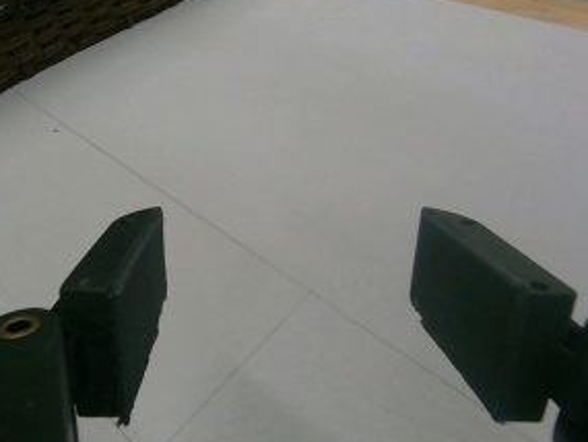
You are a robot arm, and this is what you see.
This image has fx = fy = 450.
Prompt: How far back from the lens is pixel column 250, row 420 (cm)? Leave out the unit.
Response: 16.3

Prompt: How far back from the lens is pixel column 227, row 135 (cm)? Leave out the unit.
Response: 27.4

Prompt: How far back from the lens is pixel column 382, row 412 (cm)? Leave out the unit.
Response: 16.6

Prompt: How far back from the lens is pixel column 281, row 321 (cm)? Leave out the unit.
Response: 19.0

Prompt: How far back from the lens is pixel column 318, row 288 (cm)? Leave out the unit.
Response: 20.1

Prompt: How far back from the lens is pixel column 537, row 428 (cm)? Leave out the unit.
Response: 16.3

